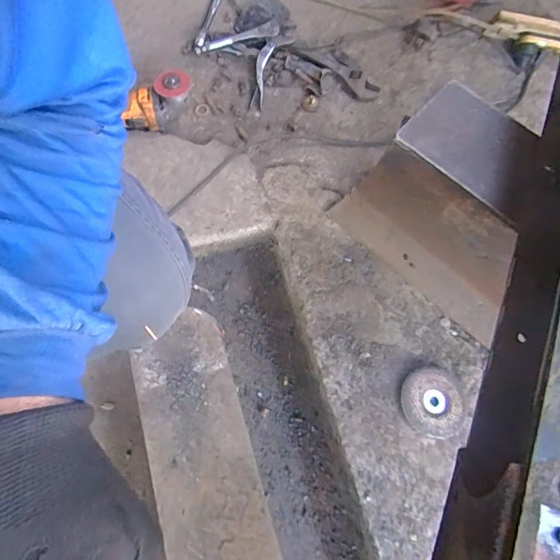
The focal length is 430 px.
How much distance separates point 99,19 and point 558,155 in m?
0.481

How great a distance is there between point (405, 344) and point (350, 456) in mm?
176

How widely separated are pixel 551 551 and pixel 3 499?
32.4 cm

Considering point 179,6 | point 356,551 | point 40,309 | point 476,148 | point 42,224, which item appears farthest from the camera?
point 179,6

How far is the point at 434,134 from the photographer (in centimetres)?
49.4

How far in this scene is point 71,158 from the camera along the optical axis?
258mm

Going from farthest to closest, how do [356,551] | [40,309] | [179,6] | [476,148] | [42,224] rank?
1. [179,6]
2. [356,551]
3. [476,148]
4. [42,224]
5. [40,309]

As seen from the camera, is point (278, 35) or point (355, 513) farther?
point (278, 35)

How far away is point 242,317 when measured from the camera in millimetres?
766

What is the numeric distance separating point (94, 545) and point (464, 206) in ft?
1.796

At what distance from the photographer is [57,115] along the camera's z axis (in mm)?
252

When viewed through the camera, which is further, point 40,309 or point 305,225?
point 305,225

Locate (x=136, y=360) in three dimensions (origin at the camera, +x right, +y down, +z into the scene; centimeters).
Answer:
(-19.8, 10.6, 59.1)

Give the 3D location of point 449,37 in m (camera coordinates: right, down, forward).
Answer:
(0.365, -0.528, 0.908)

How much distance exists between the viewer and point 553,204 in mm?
463

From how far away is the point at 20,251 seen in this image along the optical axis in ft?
0.777

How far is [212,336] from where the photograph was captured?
1.990 ft

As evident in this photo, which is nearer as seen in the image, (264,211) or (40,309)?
(40,309)

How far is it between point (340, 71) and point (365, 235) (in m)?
0.356

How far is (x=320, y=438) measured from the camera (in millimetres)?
733

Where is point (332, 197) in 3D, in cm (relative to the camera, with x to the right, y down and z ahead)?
(8.8, -14.6, 73.8)

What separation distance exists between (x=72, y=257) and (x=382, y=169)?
50.5cm

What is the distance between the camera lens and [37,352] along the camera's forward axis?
8.61 inches
